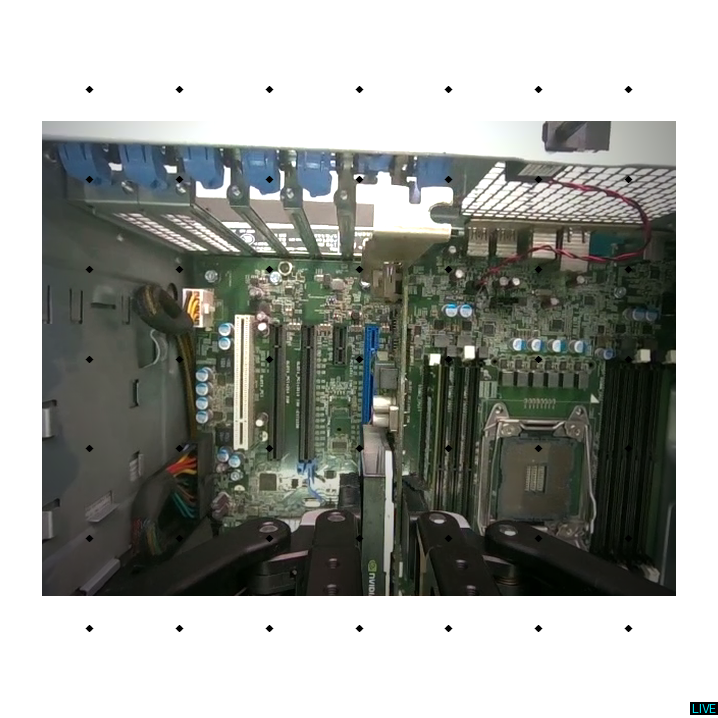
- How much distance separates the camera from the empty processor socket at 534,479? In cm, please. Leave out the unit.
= 27.3
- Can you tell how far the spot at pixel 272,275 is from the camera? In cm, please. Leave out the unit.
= 26.1
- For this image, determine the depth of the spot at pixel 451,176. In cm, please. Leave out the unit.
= 14.2
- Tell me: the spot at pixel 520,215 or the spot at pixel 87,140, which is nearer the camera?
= spot at pixel 87,140
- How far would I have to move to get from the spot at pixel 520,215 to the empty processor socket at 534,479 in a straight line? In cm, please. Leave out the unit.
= 17.3
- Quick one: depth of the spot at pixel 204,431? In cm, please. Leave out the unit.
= 26.5
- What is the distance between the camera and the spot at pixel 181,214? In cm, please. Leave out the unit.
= 16.4
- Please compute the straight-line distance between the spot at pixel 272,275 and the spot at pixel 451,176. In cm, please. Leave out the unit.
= 15.0
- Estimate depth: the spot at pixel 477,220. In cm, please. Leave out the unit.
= 22.8
